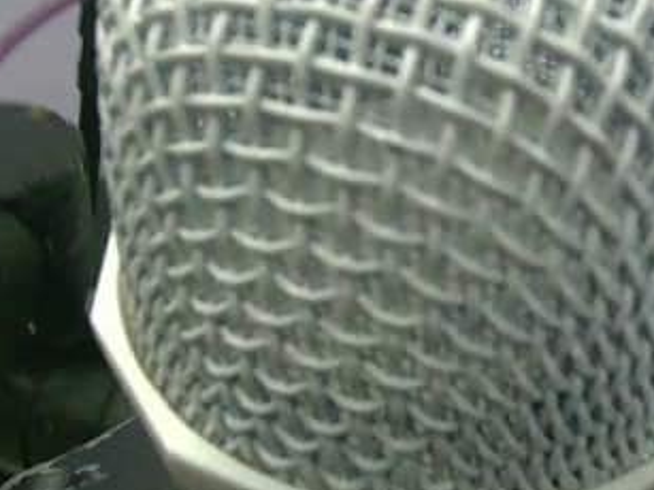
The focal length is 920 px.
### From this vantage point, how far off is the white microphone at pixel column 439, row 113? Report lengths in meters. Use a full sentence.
Along the camera's viewing axis, the white microphone at pixel column 439, row 113 is 0.053 m out.

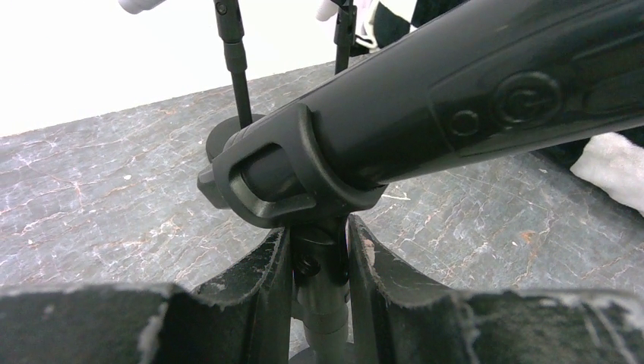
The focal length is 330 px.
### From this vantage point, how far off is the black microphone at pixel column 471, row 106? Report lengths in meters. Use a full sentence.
Along the camera's viewing axis, the black microphone at pixel column 471, row 106 is 0.065 m out.

